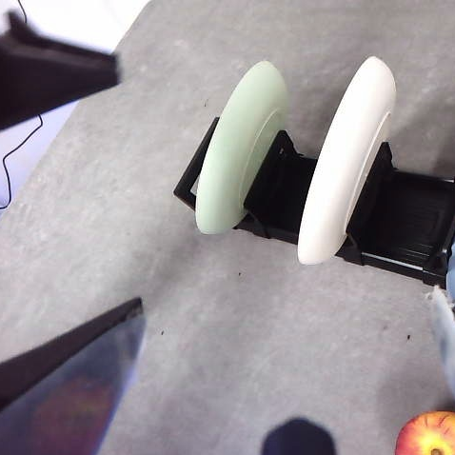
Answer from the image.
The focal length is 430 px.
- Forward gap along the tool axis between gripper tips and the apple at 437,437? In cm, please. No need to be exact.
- 13cm.
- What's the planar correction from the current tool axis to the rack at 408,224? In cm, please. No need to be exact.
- Right by 13cm, down by 9cm.
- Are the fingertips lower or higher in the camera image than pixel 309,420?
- Higher.
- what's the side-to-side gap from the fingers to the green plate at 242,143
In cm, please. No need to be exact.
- Left by 5cm.
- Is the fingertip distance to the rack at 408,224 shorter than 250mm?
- No.
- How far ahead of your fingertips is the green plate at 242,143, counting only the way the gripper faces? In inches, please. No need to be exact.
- 11in.
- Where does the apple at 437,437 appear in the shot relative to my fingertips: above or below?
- Below.
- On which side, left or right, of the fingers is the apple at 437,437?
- Right.
